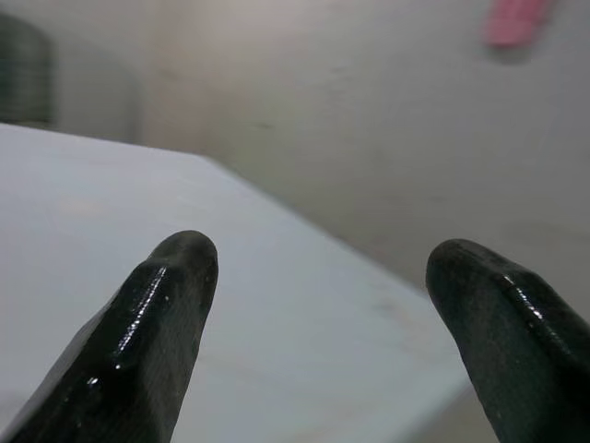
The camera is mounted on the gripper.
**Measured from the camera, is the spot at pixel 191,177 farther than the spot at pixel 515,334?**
Yes.

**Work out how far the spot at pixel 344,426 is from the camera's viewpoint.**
26.7 cm.

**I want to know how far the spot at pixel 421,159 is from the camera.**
80.1 cm.

